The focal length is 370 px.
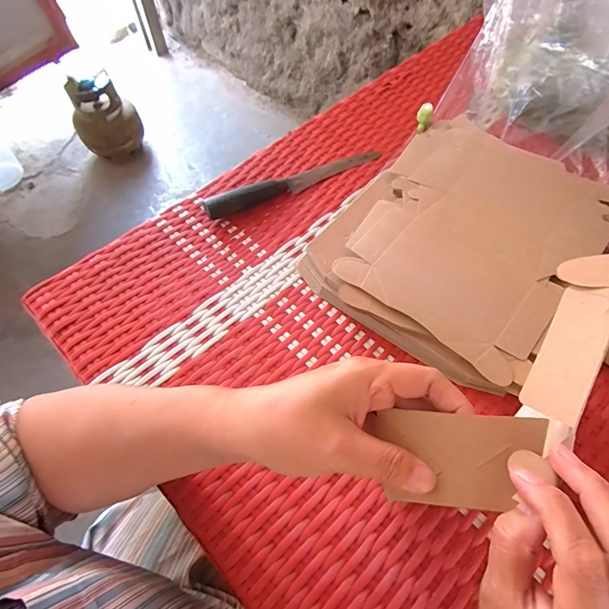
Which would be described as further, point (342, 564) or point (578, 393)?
point (342, 564)

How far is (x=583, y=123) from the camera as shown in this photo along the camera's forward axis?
0.507m

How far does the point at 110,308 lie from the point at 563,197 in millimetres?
529

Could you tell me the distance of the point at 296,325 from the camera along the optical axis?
1.273 feet

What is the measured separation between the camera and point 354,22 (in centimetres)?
131.2

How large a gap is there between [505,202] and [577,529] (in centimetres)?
37.9

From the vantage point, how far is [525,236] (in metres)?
0.408

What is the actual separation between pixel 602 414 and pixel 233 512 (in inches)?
13.53

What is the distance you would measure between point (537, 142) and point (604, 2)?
0.515ft

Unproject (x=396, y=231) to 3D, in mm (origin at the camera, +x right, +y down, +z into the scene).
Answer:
(102, -81, 408)

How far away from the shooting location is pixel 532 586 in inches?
6.67

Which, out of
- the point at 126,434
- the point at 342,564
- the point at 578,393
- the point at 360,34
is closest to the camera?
the point at 578,393

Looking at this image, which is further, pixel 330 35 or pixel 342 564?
pixel 330 35

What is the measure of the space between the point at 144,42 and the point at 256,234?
2361mm

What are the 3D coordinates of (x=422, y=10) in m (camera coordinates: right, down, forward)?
(0.361, -0.893, 1.143)

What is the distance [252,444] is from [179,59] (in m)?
2.537

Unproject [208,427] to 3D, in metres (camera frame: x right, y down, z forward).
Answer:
(-0.056, 0.073, 0.215)

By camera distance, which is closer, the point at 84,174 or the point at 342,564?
the point at 342,564

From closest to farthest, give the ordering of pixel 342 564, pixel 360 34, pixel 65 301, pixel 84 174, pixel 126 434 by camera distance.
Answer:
pixel 126 434
pixel 342 564
pixel 65 301
pixel 360 34
pixel 84 174

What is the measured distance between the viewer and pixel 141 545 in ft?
1.434

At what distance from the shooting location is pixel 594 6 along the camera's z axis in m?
0.453

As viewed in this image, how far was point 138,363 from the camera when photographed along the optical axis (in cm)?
36.0

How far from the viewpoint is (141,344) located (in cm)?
37.2
